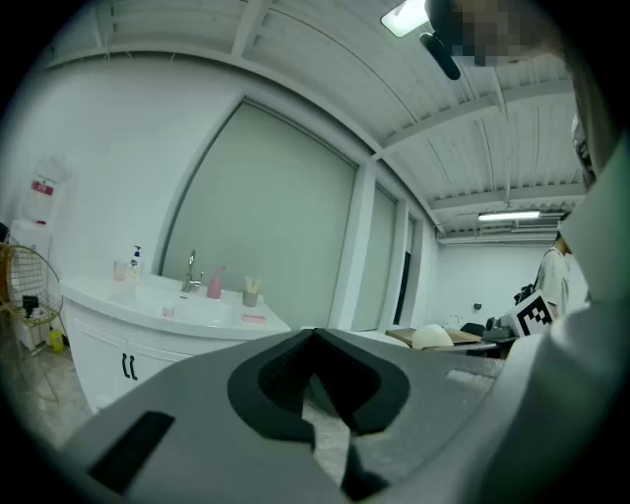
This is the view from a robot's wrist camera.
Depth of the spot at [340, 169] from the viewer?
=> 1.66 m
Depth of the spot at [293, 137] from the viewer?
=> 1.33 m
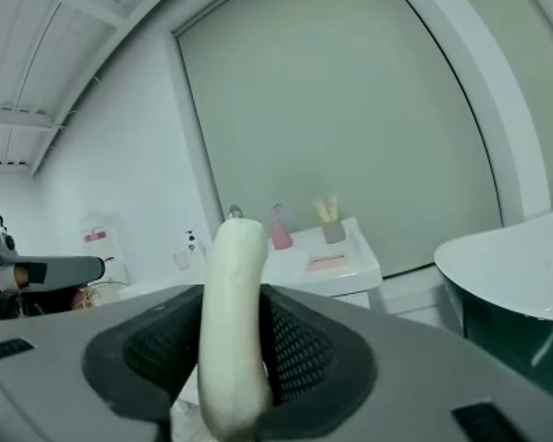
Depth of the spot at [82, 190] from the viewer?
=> 1.72 m
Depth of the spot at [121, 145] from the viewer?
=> 1.34 m
